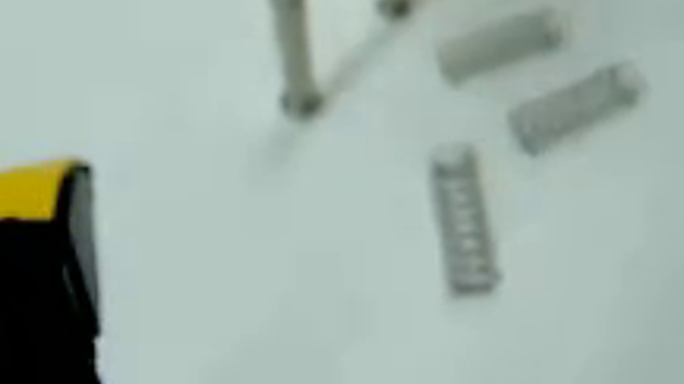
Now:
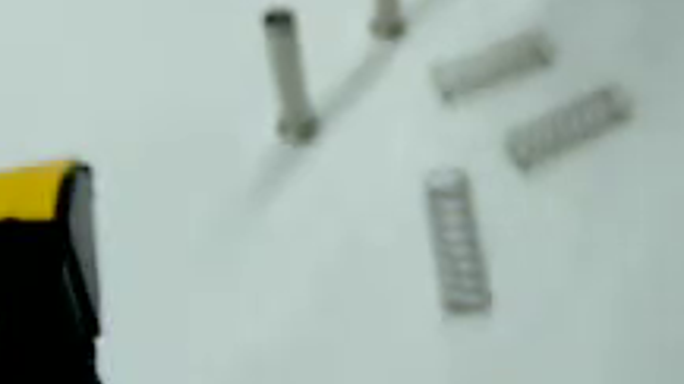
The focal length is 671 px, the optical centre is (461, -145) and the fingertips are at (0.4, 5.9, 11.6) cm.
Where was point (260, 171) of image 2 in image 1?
[264, 147]
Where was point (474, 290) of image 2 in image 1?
[480, 270]
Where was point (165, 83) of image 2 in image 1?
[168, 58]
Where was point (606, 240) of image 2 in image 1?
[612, 223]
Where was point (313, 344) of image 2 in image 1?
[316, 324]
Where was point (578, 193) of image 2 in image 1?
[585, 175]
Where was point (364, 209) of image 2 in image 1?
[368, 187]
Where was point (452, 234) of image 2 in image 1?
[458, 213]
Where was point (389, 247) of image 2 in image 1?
[393, 227]
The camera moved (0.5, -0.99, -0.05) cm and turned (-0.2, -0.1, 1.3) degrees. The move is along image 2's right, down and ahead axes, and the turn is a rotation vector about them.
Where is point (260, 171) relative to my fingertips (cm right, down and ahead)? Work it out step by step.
Match in image 1: (264, 147)
Lens distortion: too large to triangulate
Depth by eye ~ 21.5 cm
Right of the camera ~ -7.3 cm
Down from the camera ~ 11.4 cm
From the fingertips = (right, down, depth) - fingertips = (-7.3, 11.4, 21.5) - (0.4, 5.9, 11.6) = (-7.7, 5.5, 9.9) cm
Would closing now pinch that exact spot? no
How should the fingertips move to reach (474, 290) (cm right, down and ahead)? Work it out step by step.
Match in image 1: (480, 270)
Lens distortion: too large to triangulate
Depth by eye ~ 17.9 cm
Right of the camera ~ 0.4 cm
Down from the camera ~ 13.7 cm
From the fingertips = (right, down, depth) - fingertips = (0.4, 13.7, 17.9) - (0.4, 5.9, 11.6) = (0.0, 7.8, 6.3) cm
Would closing now pinch that exact spot? no
